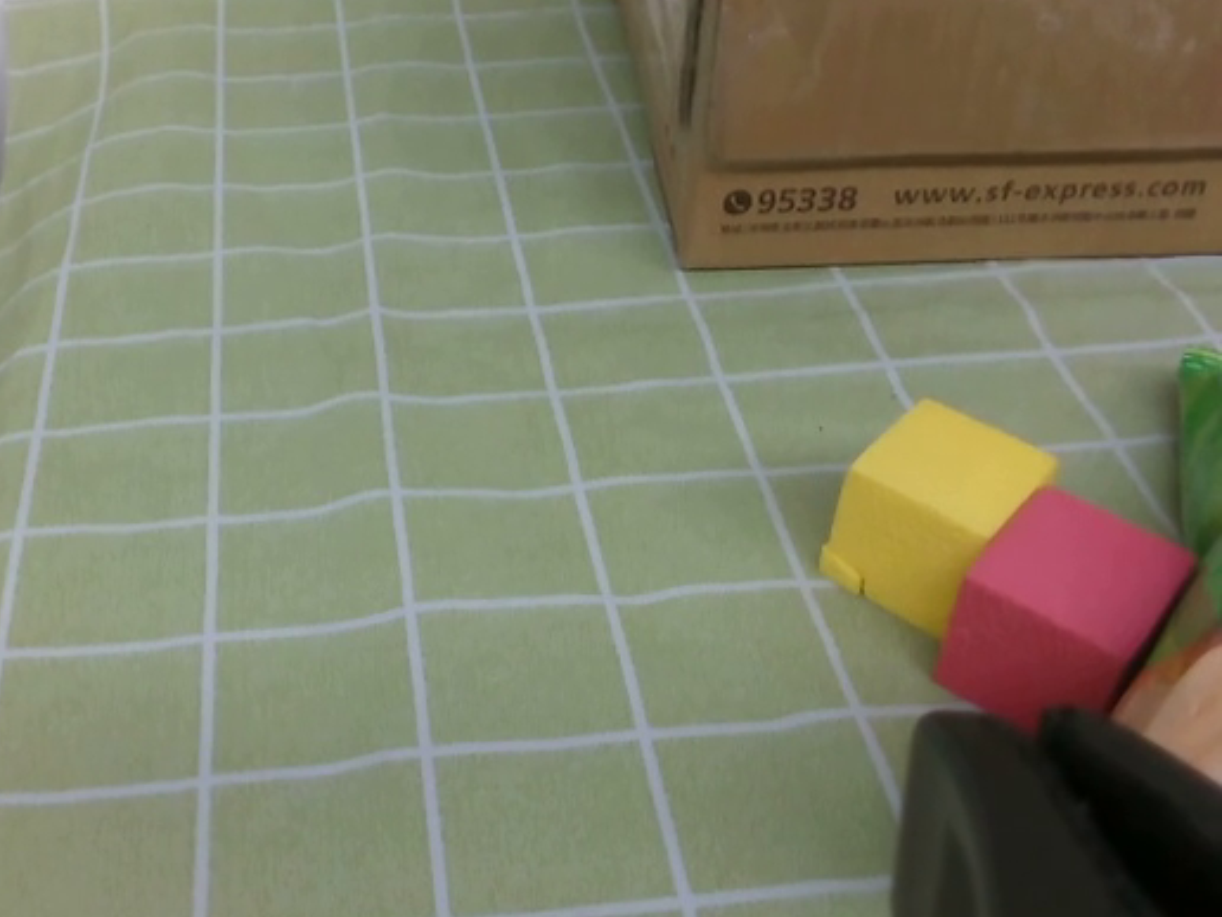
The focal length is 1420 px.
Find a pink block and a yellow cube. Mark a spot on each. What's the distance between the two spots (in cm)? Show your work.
Pink block: pixel (1062, 600), depth ≈ 30.5 cm
Yellow cube: pixel (946, 479), depth ≈ 33.5 cm
Offset across the image ≈ 2.9 cm
Depth offset = 33.5 − 30.5 = 3.0 cm
Distance = √(offset across the image² + depth offset²) = √(2.9² + 3.0²) = 4.2 cm
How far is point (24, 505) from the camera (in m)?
0.387
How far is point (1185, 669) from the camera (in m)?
0.268
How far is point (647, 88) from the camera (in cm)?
51.7
